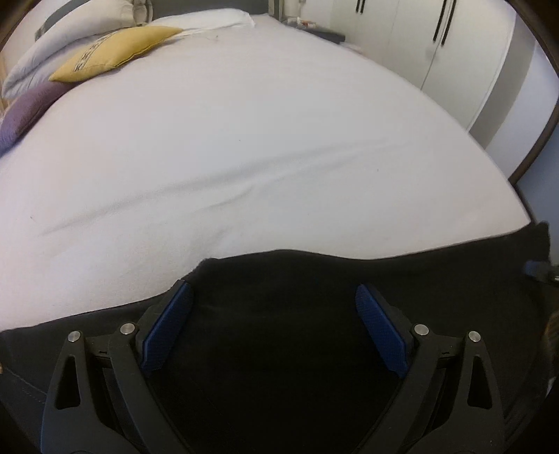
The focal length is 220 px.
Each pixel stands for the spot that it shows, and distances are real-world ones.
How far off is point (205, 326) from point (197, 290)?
0.069 ft

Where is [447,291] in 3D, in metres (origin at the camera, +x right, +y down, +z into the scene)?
(0.131, 0.045, 0.119)

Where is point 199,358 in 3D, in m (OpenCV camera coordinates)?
(-0.039, 0.065, 0.093)

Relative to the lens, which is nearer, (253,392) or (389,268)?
(253,392)

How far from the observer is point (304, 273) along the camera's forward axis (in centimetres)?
11.9

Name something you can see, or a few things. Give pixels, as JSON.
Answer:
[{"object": "purple pillow", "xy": [24, 112]}, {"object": "yellow pillow", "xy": [115, 52]}, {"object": "white bed", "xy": [245, 140]}]

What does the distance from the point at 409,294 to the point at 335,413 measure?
0.288 ft

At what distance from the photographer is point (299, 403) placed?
0.273 feet

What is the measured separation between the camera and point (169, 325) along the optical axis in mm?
80

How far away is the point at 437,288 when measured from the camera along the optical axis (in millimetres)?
121

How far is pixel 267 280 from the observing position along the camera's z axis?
11.7cm

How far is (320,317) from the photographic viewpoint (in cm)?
11.0

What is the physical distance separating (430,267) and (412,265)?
20 millimetres

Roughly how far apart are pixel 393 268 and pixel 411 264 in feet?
0.056

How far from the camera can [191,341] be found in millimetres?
97

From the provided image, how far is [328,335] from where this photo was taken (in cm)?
10.4

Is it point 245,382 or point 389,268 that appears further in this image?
point 389,268
